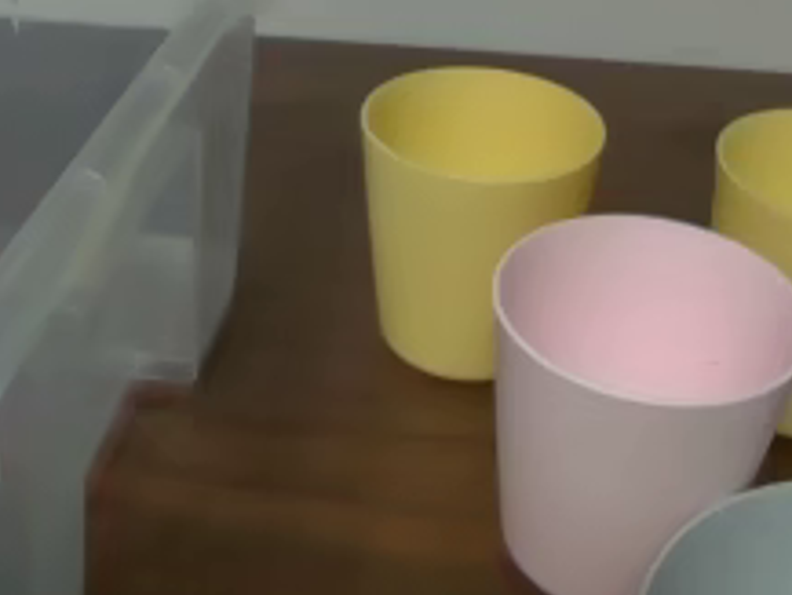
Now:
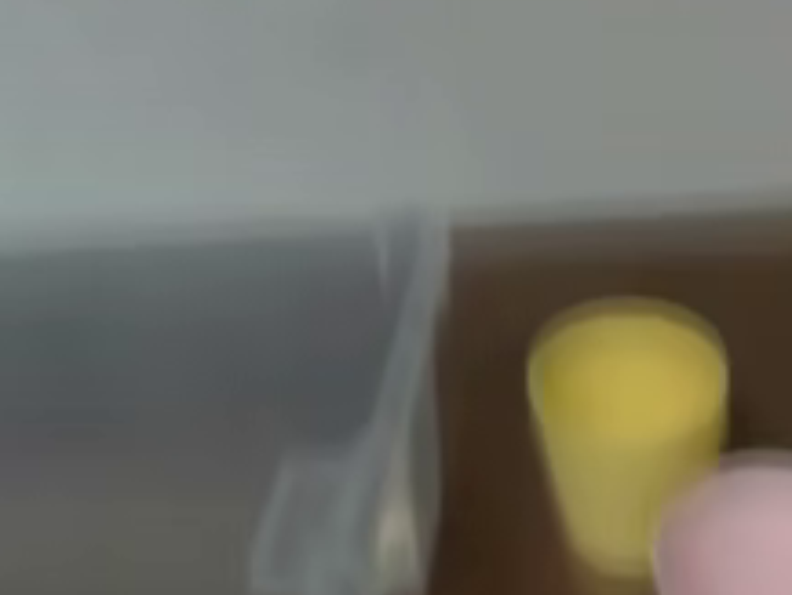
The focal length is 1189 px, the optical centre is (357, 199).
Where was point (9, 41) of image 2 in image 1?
out of view
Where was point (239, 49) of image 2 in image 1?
out of view
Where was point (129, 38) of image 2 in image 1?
out of view
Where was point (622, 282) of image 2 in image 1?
hidden
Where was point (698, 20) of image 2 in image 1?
out of view
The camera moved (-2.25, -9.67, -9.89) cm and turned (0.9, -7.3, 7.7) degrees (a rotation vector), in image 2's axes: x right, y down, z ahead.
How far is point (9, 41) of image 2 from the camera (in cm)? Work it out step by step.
Same point in image 1: out of view, so can't triangulate
Depth ~ 68.0 cm
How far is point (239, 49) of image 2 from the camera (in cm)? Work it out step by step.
Same point in image 1: out of view, so can't triangulate
Depth ~ 65.2 cm
